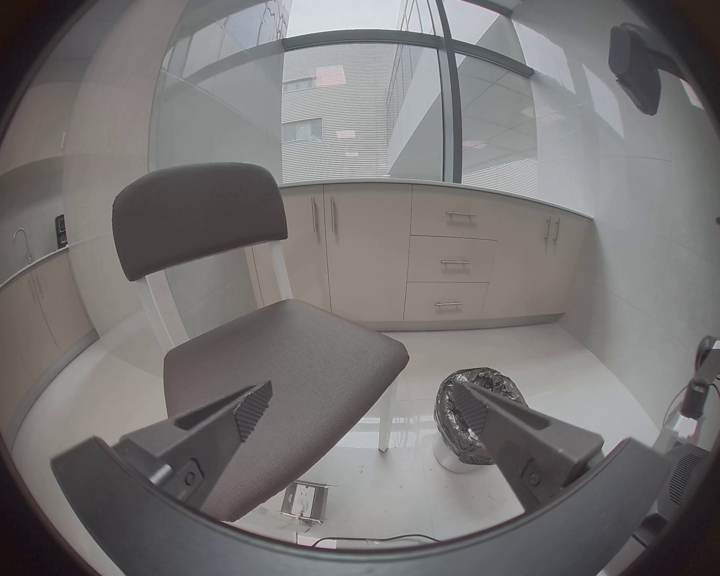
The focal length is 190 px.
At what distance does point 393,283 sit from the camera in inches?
36.23

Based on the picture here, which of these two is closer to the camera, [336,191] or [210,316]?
[210,316]

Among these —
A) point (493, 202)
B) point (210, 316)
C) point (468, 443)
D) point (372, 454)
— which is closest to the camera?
point (468, 443)

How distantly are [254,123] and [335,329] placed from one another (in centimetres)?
115.9

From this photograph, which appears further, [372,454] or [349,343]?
[372,454]

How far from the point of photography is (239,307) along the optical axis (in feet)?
2.712

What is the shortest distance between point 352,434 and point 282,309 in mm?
483

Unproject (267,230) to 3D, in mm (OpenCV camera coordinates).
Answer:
(-222, -141, 435)

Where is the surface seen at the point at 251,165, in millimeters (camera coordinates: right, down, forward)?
(-258, -295, 380)

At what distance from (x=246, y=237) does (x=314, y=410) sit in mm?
384

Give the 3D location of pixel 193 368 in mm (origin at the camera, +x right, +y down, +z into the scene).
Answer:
(-289, 140, 259)

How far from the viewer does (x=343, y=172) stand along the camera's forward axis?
3.894 ft

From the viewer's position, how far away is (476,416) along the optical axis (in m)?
0.068

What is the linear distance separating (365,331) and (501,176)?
1.527 metres

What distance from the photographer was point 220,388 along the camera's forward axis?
0.232m

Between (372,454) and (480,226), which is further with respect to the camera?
(480,226)

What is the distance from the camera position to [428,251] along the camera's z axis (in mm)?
850

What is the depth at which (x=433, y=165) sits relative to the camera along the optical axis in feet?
3.793

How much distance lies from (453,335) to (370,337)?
892 mm

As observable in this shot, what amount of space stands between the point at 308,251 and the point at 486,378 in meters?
0.832

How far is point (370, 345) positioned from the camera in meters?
0.333

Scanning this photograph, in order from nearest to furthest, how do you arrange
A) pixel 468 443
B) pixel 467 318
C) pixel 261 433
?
pixel 261 433, pixel 468 443, pixel 467 318

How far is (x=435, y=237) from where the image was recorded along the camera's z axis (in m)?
0.821
